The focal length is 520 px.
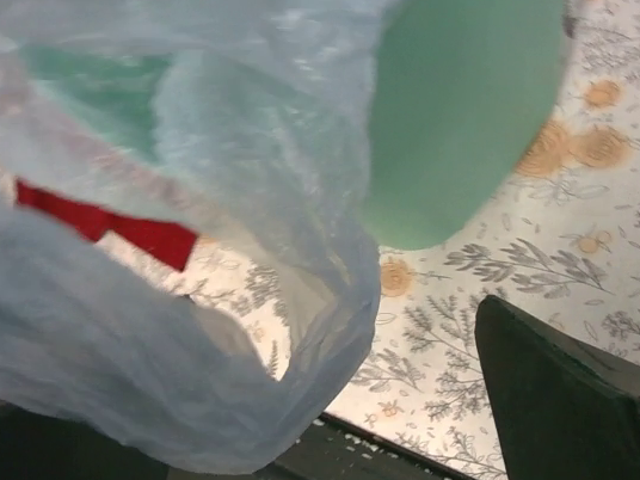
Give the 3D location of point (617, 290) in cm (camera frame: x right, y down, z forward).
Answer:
(19.3, 3.3, 32.5)

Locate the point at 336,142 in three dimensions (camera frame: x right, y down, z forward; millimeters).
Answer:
(4, -26, 137)

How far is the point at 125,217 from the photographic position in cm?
51.5

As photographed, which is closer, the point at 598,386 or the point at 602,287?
the point at 598,386

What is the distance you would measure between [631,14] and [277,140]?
1.098 feet

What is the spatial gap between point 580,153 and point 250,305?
0.283 metres

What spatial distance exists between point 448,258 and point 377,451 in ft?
0.496

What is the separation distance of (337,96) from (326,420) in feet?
1.033

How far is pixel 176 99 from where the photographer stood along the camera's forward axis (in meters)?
0.151

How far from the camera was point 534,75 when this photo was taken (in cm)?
29.2

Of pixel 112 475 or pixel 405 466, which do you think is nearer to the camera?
pixel 112 475

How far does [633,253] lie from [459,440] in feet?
0.559

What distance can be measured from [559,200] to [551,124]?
2.16 inches

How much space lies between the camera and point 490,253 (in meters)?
0.364

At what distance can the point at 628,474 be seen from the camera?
0.069m

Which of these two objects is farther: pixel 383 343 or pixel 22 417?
pixel 383 343

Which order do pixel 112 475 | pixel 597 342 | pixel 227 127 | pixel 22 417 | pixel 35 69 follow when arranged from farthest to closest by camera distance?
pixel 597 342 > pixel 35 69 > pixel 227 127 > pixel 112 475 > pixel 22 417

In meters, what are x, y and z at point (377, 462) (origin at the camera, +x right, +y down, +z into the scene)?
(0.043, 0.163, 0.374)

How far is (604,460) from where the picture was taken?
0.245 feet

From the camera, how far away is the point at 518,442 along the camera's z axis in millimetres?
112

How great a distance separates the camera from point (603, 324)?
0.326 metres

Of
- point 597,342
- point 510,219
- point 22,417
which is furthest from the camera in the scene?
point 510,219

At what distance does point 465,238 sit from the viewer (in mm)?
374
